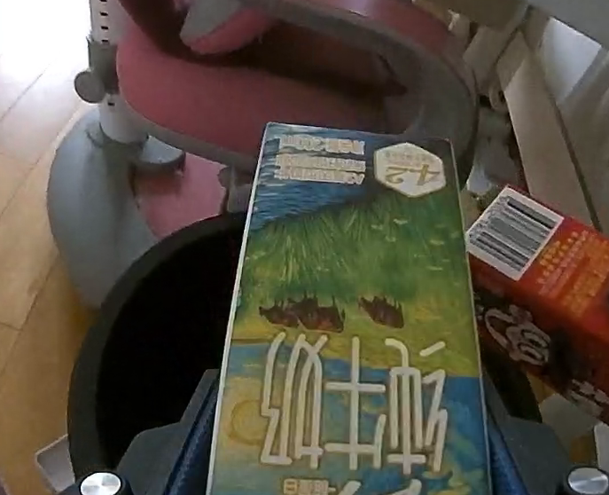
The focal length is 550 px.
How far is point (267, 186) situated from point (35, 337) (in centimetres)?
72.8

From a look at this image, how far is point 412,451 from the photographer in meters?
0.090

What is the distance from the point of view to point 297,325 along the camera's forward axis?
0.105m

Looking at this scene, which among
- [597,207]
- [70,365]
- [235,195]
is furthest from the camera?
[597,207]

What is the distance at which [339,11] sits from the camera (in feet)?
1.168

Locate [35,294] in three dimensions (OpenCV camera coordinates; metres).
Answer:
(-0.415, 0.071, 0.769)

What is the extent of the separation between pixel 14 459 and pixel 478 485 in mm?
709

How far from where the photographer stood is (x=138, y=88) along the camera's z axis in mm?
538

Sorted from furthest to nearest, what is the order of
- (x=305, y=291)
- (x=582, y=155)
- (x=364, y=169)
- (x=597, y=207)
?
(x=582, y=155), (x=597, y=207), (x=364, y=169), (x=305, y=291)

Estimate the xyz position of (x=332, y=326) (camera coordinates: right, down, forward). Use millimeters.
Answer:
(5, 15, 105)

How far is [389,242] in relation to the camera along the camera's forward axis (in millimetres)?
118

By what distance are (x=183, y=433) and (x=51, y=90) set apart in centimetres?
115.9

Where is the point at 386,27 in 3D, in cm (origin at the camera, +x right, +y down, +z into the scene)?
(5.6, -15.4, 35.7)

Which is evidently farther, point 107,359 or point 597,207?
point 597,207

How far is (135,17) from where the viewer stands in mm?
503

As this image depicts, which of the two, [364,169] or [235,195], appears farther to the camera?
[235,195]

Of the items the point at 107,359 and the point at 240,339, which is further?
the point at 107,359

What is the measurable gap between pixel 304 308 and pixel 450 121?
12.99 inches

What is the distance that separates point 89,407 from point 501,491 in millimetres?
211

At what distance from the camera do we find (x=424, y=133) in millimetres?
423

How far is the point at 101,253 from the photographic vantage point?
0.711 metres

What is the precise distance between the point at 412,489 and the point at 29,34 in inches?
54.78

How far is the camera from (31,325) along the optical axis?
2.417ft
